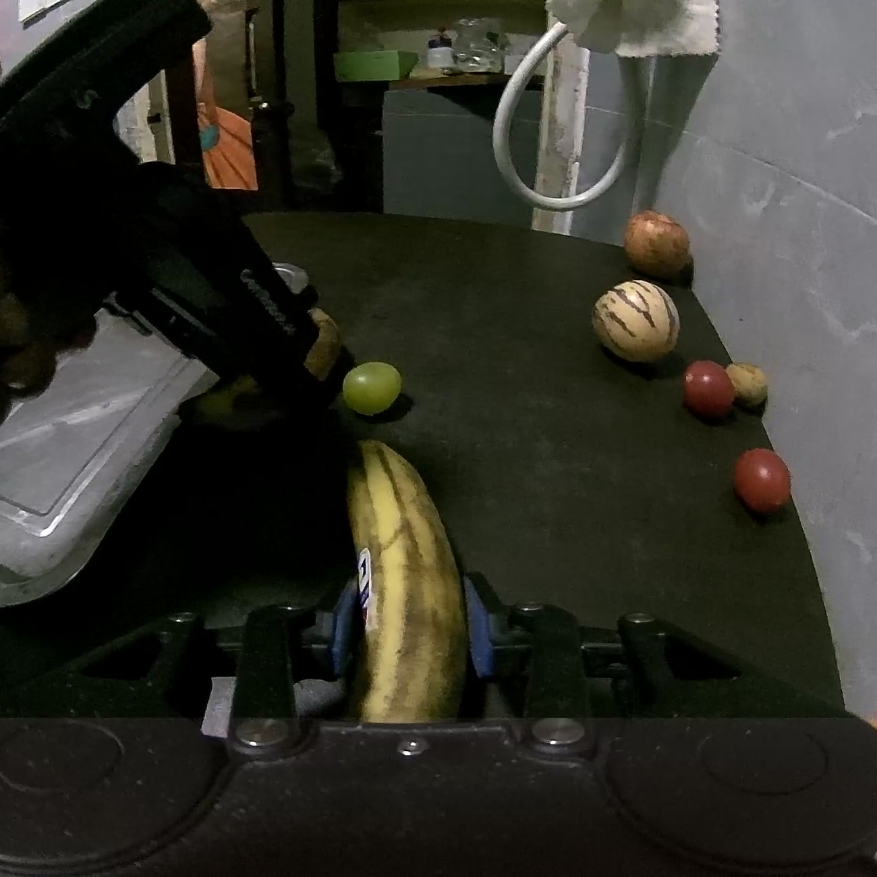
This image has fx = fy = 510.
Width of the green grape please.
(a) 2.8cm
(b) 1.5cm
(c) 5.2cm

a

please estimate depth for the red fruit @ (x=763, y=479)
(a) 18.9cm
(b) 10.7cm

a

What's the distance from my viewpoint to the small yellow-brown fruit @ (x=751, y=388)?
(a) 8.7cm
(b) 14.6cm
(c) 24.7cm
(d) 41.6cm

c

